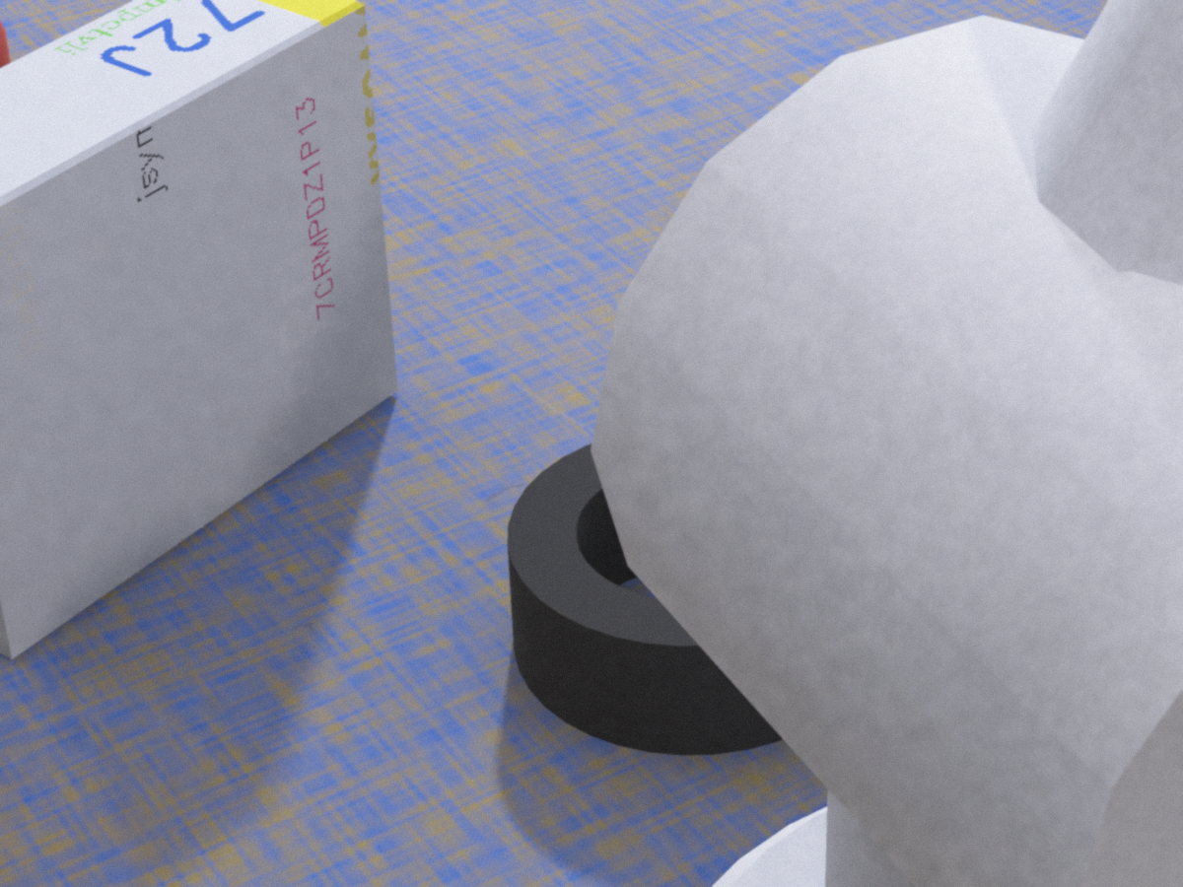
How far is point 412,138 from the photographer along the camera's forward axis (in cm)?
51.3

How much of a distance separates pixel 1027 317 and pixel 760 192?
0.033 m

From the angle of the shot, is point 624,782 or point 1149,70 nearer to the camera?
point 1149,70

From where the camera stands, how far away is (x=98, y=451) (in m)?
0.388

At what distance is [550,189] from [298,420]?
0.092 metres

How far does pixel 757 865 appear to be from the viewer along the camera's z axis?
0.300m

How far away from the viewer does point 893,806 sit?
224 millimetres

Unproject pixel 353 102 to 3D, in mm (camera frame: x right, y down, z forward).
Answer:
(-36, -51, 408)

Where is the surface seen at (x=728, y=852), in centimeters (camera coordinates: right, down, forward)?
(1.8, 5.3, 35.2)

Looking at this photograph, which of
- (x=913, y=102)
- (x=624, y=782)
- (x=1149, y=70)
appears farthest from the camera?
(x=624, y=782)

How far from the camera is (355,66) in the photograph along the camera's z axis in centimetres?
40.5

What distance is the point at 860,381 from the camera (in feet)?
0.738

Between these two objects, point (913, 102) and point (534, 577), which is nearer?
point (913, 102)

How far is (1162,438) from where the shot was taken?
20.4 cm

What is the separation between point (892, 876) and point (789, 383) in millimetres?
48

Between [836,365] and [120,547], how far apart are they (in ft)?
0.638

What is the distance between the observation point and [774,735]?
36.9cm

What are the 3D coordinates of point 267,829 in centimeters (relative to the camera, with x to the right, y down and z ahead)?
(-4.3, 5.1, 35.9)

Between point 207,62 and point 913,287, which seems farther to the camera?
point 207,62

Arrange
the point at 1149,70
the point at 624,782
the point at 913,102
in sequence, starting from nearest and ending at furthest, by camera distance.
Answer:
the point at 1149,70 → the point at 913,102 → the point at 624,782

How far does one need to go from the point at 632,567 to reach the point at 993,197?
58 millimetres

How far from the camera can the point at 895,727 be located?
0.716 feet

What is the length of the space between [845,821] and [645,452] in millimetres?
39
